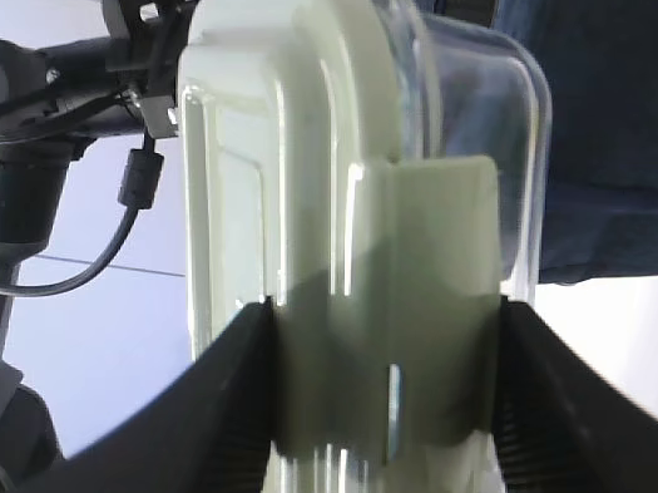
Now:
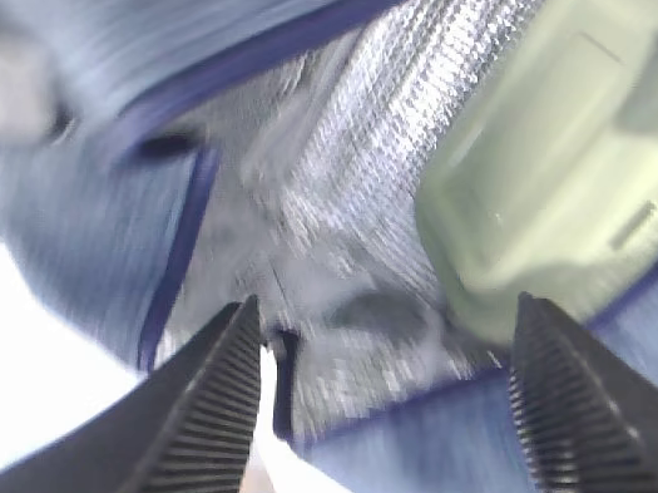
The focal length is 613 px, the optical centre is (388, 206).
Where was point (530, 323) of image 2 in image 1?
on the gripper
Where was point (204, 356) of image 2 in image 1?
on the gripper
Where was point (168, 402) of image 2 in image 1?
on the gripper
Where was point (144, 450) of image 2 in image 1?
on the gripper
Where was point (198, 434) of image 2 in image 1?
on the gripper
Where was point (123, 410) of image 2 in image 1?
on the gripper
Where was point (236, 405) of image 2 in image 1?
on the gripper
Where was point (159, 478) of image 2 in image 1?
on the gripper
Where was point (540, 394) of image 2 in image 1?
on the gripper
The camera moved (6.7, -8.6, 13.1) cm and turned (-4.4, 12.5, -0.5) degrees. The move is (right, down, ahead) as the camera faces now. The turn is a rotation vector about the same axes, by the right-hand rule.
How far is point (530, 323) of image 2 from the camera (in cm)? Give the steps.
In image 1: it moves with the camera, so can't triangulate
Depth by eye ≈ 10.8 cm
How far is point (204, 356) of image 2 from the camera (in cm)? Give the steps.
In image 1: it moves with the camera, so can't triangulate
Depth by eye ≈ 9.3 cm
